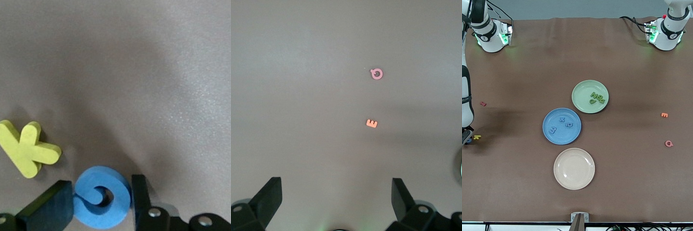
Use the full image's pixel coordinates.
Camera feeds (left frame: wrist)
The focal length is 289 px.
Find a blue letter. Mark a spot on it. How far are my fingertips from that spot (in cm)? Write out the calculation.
Where the fingertips would meet: pixel (99, 194), depth: about 16.4 cm
Blue letter: pixel (101, 199), depth: about 14.9 cm
Ahead = object depth - fingertip depth = 14.9 - 16.4 = -1.5 cm
Right of the fingertips: about 0.2 cm
Down from the fingertips: about -0.3 cm
Total distance = sqrt(ahead^2 + right^2 + down^2) = sqrt((-1.5)^2 + 0.2^2 + (-0.3)^2) = 1.5 cm
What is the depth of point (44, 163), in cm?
14.8
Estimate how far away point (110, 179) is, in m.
0.14
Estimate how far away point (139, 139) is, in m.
0.15
